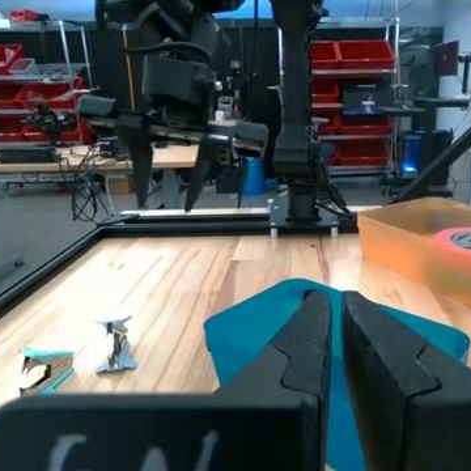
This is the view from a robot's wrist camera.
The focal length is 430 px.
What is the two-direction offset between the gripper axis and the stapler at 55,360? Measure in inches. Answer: Left by 9.6 in and down by 7.5 in.
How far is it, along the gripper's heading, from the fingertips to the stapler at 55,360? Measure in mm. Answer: 242 mm.
